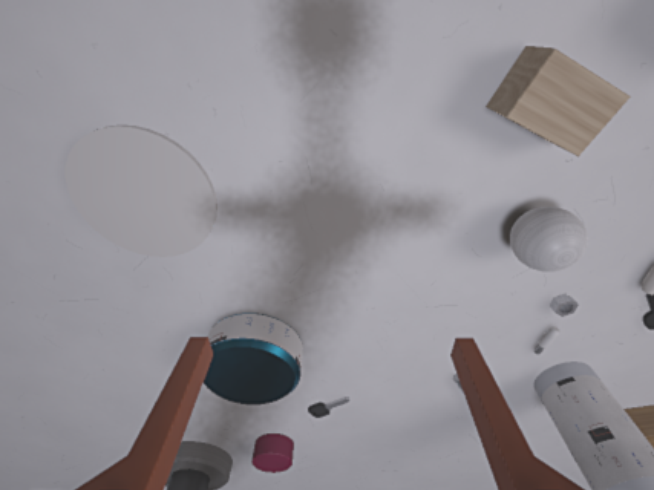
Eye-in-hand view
how far is it the key at (325, 409) to the bottle at (613, 446)
Answer: 246 mm
How far away does the key at (325, 409) sit from the point where this was shot?
Answer: 356 mm
Can you tell how far the bottle at (613, 446) is from the camera?
Answer: 256 mm
Which one is closer up, the ball at (549, 239) or the plug at (547, 340)?
Answer: the ball
In this picture, how far from the camera is the can at (253, 359)?
Answer: 262 mm
How far away does the block at (556, 98) sit from the point where this was shot?
Answer: 161 mm
